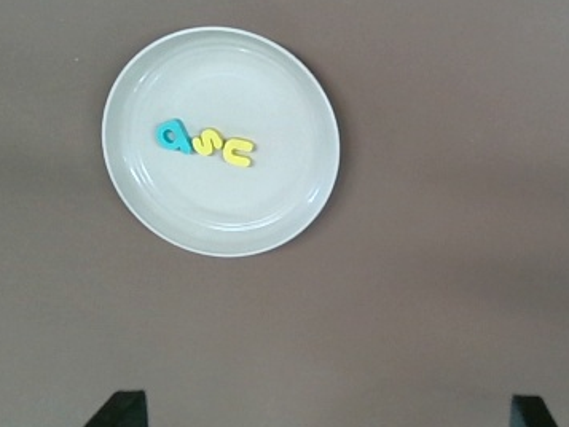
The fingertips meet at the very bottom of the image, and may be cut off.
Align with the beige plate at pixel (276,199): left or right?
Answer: I'm going with left.
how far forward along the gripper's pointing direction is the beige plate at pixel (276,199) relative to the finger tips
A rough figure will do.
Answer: Roughly 15 inches ahead of the tips.
